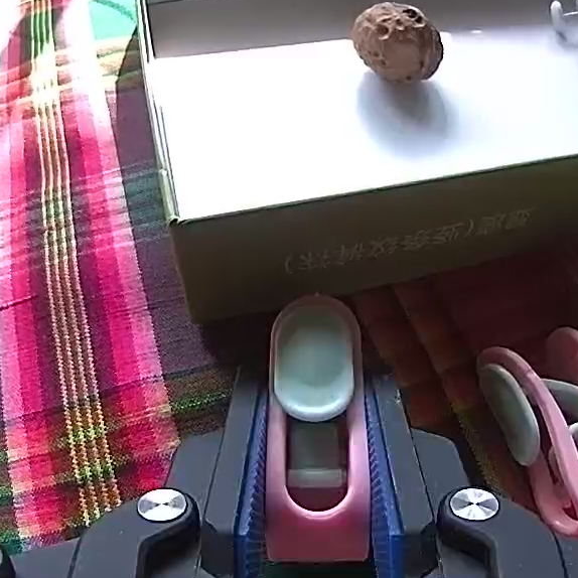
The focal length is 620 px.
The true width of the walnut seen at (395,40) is 28 millimeters.
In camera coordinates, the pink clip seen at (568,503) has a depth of 104 millimeters.
